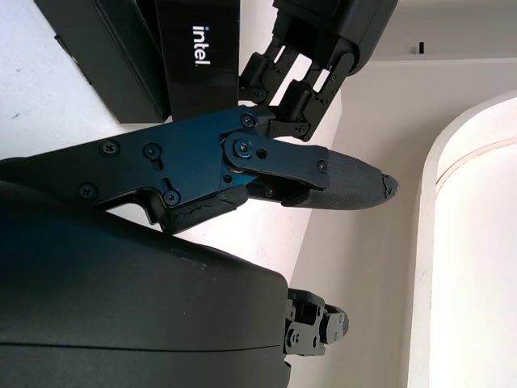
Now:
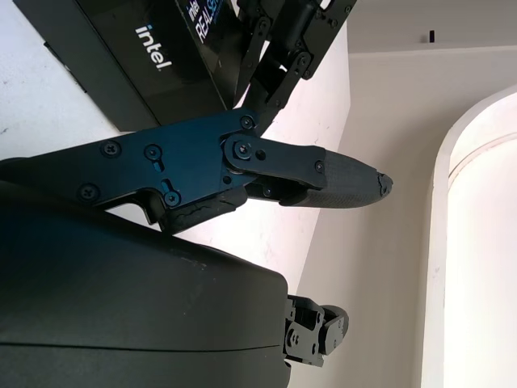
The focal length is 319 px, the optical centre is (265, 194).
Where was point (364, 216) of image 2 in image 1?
[354, 219]
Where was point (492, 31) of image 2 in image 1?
[479, 45]
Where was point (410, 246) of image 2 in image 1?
[399, 249]
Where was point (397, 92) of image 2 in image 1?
[388, 100]
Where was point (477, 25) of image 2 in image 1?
[464, 38]
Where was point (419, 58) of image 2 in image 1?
[410, 68]
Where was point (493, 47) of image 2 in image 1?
[479, 59]
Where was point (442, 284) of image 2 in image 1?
[429, 286]
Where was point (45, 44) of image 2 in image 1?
[56, 37]
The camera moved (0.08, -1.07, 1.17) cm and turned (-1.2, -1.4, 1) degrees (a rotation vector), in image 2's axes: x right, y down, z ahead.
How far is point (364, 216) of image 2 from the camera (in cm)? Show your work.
Same point in image 1: (354, 219)
Lens distortion: small
With the camera's turn undone = (354, 219) rotated by (1.2, 1.4, -1) degrees = (363, 211)
Shift in y = 211 - 216 = -5 px, too small to triangulate
Depth ~ 85.8 cm
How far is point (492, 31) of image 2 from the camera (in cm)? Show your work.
Same point in image 1: (479, 45)
Lens distortion: small
With the camera's turn undone = (479, 45) rotated by (1.2, 1.4, -1) degrees = (490, 30)
Shift in x = 490 - 492 = -2 px, too small to triangulate
Depth ~ 111.0 cm
